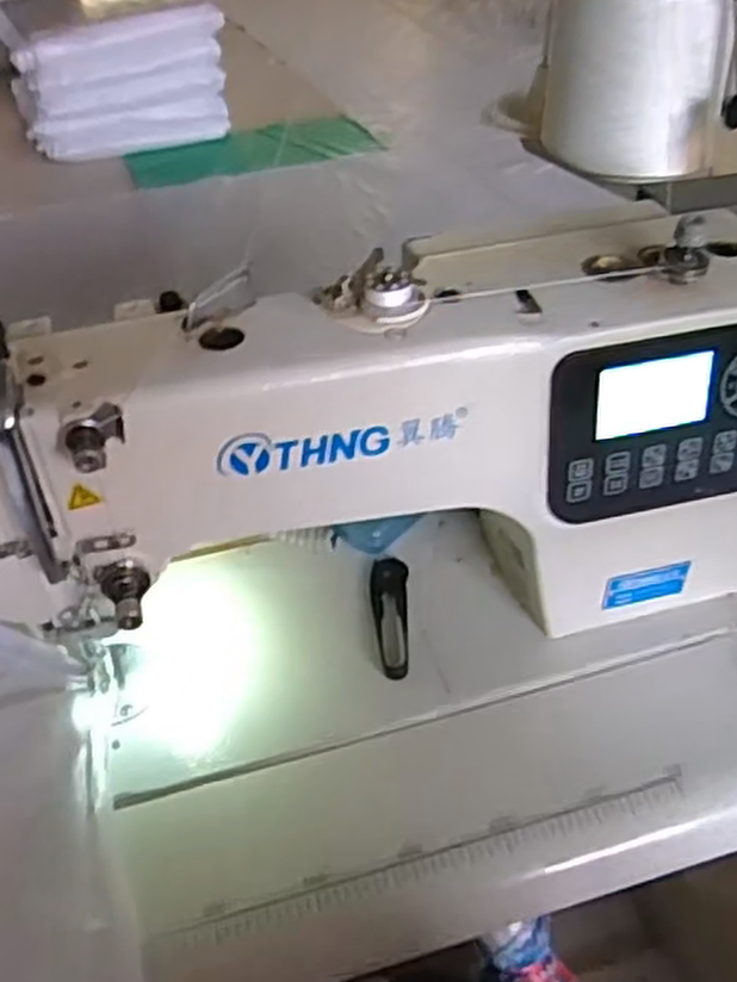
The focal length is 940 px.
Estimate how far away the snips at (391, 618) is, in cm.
60.9
